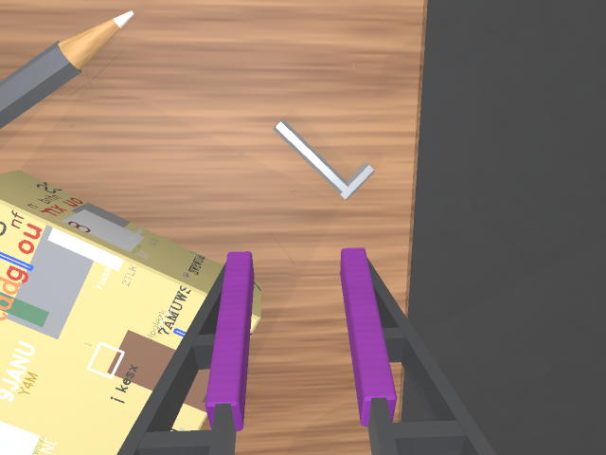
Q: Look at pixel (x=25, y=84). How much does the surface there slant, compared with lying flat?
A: 0 deg
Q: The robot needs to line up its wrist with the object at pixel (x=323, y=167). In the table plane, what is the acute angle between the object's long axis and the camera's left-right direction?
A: 44 deg
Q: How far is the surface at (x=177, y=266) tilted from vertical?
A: 0 deg
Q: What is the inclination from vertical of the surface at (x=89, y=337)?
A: 90 deg
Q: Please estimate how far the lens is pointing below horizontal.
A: 76 deg
